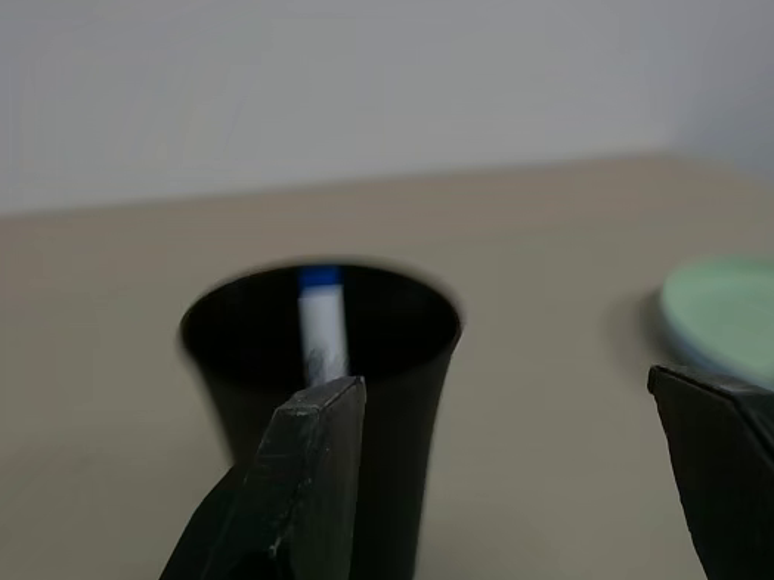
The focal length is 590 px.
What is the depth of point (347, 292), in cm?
20.4
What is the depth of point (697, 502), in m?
0.088
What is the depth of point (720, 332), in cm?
40.1
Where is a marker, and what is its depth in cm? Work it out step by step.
Pixel: (321, 281)
Endpoints: (300, 327), (344, 323)
Size in the image = sqrt((344 - 300)^2 + (327 - 323)^2) = 44 px
True size ≈ 1.4 cm
Distance from the camera = focal length * true size / size in the image = 590 * 1.4 / 44 = 18.8 cm
